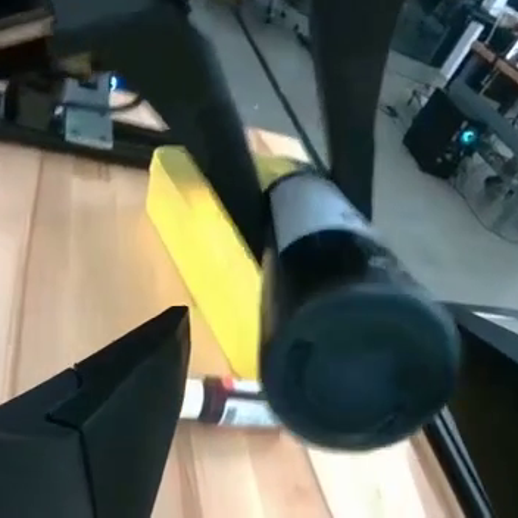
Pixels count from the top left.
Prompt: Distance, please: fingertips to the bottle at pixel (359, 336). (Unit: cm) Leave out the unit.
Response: 3.2

